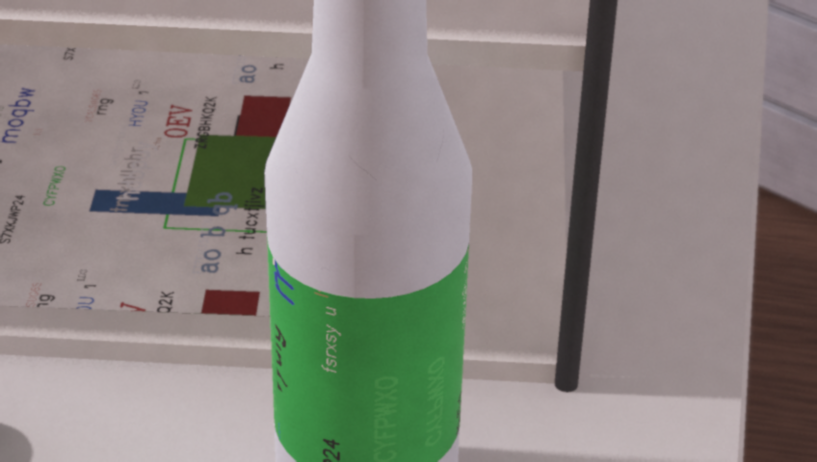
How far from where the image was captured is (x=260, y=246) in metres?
0.704

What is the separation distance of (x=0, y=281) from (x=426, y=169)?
244 mm

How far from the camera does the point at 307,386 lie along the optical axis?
54.6 centimetres

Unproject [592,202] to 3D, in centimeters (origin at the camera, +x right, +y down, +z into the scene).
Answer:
(6.1, -0.9, 60.5)

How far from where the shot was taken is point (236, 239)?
2.322ft

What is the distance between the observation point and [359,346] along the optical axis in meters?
0.528

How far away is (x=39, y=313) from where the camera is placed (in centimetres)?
67.1

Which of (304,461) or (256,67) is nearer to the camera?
(304,461)

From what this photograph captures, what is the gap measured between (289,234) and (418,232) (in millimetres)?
37

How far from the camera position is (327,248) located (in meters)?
0.509

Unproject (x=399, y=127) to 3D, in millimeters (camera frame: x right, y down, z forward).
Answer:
(-2, -28, 495)

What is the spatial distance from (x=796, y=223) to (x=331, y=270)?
1.613 metres

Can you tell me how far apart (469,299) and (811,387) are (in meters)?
1.231

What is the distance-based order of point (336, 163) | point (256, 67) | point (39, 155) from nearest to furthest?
point (336, 163)
point (39, 155)
point (256, 67)

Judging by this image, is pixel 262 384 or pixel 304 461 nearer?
pixel 304 461

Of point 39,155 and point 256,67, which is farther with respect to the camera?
point 256,67

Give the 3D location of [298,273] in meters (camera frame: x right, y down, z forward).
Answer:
(-0.032, 0.012, 0.521)

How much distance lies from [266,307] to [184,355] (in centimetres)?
3.6

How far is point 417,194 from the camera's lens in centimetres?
50.3

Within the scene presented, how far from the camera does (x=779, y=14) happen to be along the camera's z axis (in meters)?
1.967

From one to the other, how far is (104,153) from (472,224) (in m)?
0.157

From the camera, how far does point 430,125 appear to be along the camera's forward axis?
502 mm

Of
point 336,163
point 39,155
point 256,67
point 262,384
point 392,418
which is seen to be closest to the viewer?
point 336,163
